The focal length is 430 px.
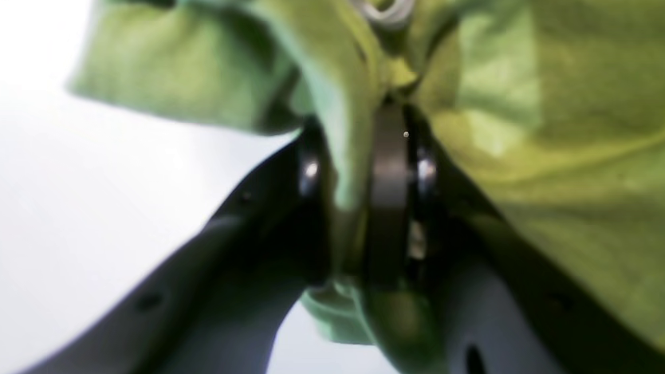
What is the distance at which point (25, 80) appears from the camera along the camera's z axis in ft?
0.484

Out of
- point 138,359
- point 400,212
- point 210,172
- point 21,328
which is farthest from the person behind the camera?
point 21,328

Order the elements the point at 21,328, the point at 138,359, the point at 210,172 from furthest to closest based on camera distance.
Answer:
1. the point at 21,328
2. the point at 210,172
3. the point at 138,359

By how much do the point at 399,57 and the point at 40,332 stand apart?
208mm

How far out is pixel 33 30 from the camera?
13.8cm

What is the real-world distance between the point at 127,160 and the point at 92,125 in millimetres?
15

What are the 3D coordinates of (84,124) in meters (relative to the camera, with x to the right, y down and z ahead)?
(-0.082, -0.021, 0.148)

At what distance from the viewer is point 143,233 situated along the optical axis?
162mm

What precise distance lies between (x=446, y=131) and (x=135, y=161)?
0.332ft

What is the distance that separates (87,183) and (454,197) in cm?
13.3

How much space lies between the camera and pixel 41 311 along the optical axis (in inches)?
8.04

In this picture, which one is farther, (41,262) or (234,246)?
(41,262)

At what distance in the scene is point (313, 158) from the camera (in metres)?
0.096

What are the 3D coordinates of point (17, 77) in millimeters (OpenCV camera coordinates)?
(-104, -37, 148)

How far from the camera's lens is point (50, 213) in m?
0.173

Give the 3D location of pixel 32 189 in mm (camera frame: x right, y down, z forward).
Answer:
(-112, 0, 170)

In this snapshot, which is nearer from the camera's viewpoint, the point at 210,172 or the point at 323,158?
the point at 323,158

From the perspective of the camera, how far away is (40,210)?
0.174 m

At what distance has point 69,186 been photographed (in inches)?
6.41

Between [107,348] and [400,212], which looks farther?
[400,212]

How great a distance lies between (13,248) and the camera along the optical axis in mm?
190

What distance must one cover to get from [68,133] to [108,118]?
0.75 inches

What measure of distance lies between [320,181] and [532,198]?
0.060 m
